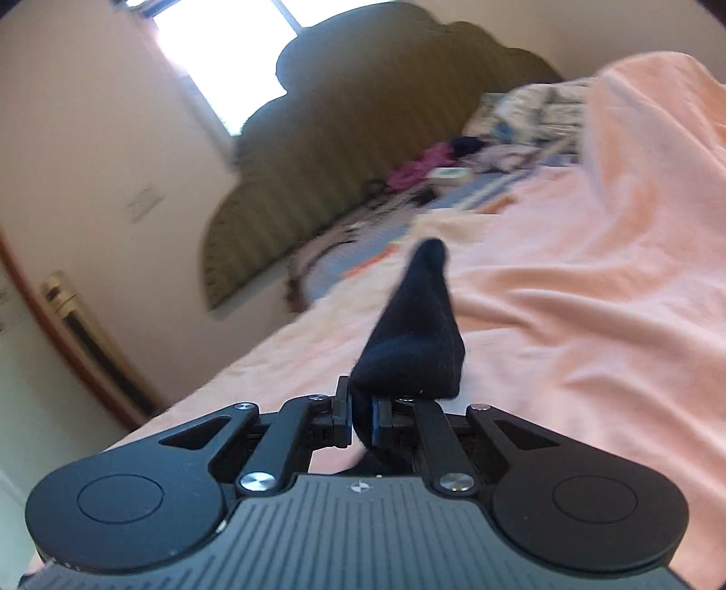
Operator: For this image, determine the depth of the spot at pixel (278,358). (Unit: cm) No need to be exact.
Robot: 46 cm
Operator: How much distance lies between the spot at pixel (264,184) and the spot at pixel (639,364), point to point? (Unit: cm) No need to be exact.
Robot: 125 cm
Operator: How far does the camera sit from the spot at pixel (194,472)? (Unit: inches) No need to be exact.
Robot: 2 in
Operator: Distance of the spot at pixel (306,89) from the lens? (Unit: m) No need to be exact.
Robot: 1.10 m
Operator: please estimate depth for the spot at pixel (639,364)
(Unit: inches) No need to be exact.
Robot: 6 in
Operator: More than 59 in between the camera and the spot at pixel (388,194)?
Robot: No
